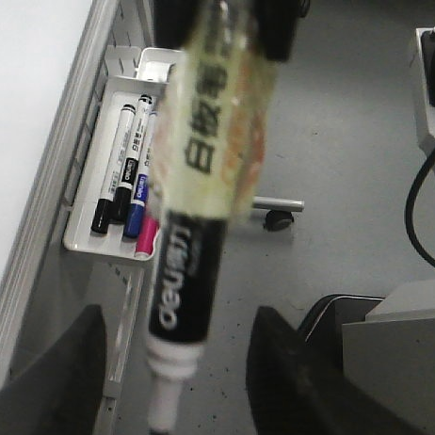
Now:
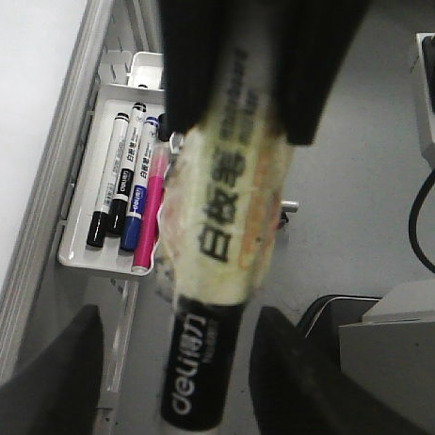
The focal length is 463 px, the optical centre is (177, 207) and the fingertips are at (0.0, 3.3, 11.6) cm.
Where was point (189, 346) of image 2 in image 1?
[175, 258]
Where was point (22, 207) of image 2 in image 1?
[28, 185]
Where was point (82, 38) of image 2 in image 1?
[89, 26]
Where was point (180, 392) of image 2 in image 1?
[166, 304]
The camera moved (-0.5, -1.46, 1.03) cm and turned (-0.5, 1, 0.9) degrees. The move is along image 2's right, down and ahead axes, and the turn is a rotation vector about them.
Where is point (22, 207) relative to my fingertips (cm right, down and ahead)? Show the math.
Match in image 1: (28, 185)
Lens distortion: small
With the camera's turn undone = (28, 185) rotated by (0.5, -1, -0.9) degrees = (19, 183)
Parallax in y = 183 − 207 = -24 px
Pixels from centre = 183 − 207 = -24 px
Depth = (focal length × move down − pixels from centre × move ahead) ÷ parallax = (463 × (-1.46) − (-24) × 1.03) ÷ (-24) = (-675.98 − (-24.72)) ÷ (-24) = -651.26 ÷ (-24) = 27.1 cm
Right of the camera = (x − centre x) × depth ÷ focal length = (22 − 177) × 27.1 ÷ 463 = -9.1 cm
Down from the camera = (y − centre y) × depth ÷ focal length = (207 − 207) × 27.1 ÷ 463 = 0.0 cm
Offset = (right, down, depth) − fingertips = (-9.1, 0.0, 27.1) − (0.0, 3.3, 11.6) = (-9.1, -3.3, 15.5) cm
Between the fingers? no
